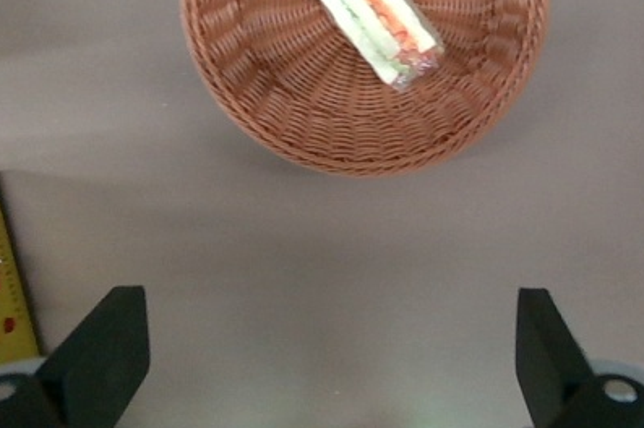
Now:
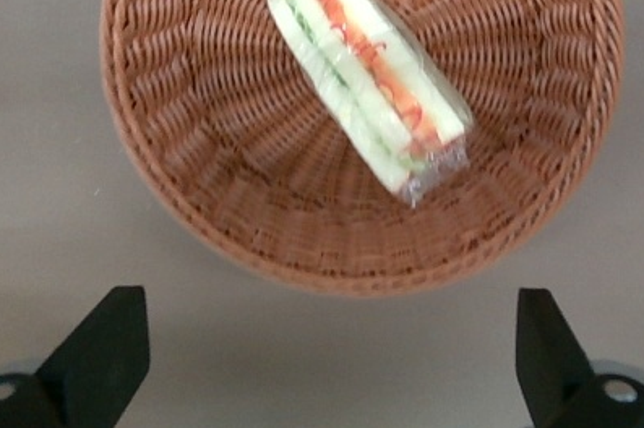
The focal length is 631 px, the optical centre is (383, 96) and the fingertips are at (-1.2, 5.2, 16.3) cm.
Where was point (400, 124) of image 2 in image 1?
[393, 39]
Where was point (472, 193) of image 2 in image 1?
[444, 105]
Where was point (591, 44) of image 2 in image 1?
out of view
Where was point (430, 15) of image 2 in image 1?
out of view
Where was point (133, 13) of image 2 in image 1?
out of view
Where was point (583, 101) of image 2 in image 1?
[521, 36]
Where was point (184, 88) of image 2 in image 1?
[234, 25]
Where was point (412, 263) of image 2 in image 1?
[399, 153]
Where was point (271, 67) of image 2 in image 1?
[299, 10]
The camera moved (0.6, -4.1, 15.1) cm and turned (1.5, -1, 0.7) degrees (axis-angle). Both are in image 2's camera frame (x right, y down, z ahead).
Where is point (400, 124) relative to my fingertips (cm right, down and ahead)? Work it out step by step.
Same point in image 1: (393, 39)
Lens distortion: small
Without the rotation = (393, 39) rotated by (-1.5, 1, -0.7) degrees = (403, 55)
Disparity in y = 55 - 124 = -69 px
Pixels from centre = 55 - 96 = -41 px
Depth = (focal length * move down - pixels from centre * move ahead) / disparity = (631 * (-4.1) - (-41) * 15.1) / (-69) = (-2587.1 - (-619.1)) / (-69) = -1968 / (-69) = 28.5 cm
Right of the camera = (x - centre x) * depth / focal length = (400 - 383) * 28.5 / 631 = 0.8 cm
Down from the camera = (y - centre y) * depth / focal length = (124 - 96) * 28.5 / 631 = 1.3 cm
Offset = (right, down, depth) - fingertips = (0.8, 1.3, 28.5) - (-1.2, 5.2, 16.3) = (2.0, -3.9, 12.2) cm
Between the fingers? no
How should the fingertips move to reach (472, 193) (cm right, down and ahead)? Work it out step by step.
Same point in image 1: (444, 105)
Lens distortion: small
Without the rotation = (444, 105) rotated by (-1.5, 1, -0.7) degrees = (455, 121)
Disparity in y = 121 - 193 = -72 px
Pixels from centre = 121 - 96 = 25 px
Depth = (focal length * move down - pixels from centre * move ahead) / disparity = (631 * (-4.1) - 25 * 15.1) / (-72) = (-2587.1 - 377.5) / (-72) = -2964.6 / (-72) = 41.2 cm
Right of the camera = (x - centre x) * depth / focal length = (472 - 383) * 41.2 / 631 = 5.8 cm
Down from the camera = (y - centre y) * depth / focal length = (193 - 96) * 41.2 / 631 = 6.3 cm
Offset = (right, down, depth) - fingertips = (5.8, 6.3, 41.2) - (-1.2, 5.2, 16.3) = (7.0, 1.1, 24.9) cm
Between the fingers? no
